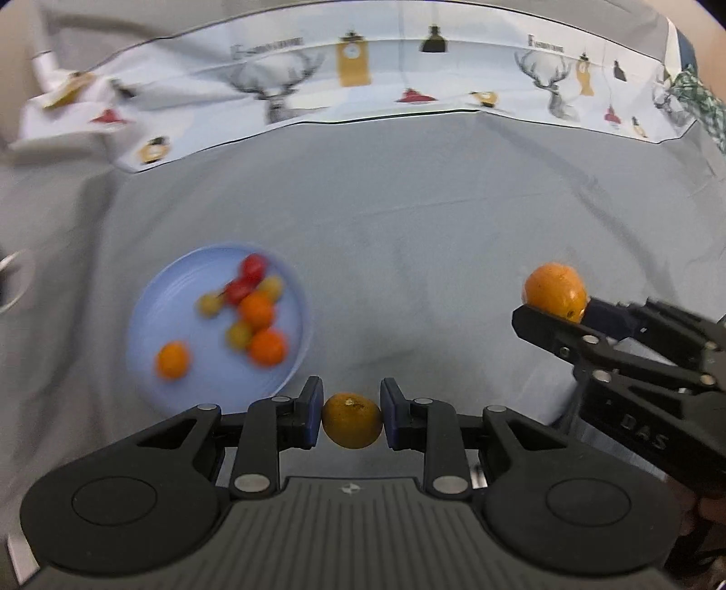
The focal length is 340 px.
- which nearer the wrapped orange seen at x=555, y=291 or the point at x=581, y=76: the wrapped orange seen at x=555, y=291
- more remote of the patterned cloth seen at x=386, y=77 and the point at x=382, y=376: the patterned cloth seen at x=386, y=77
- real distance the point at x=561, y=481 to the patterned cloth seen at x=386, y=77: 26.3 inches
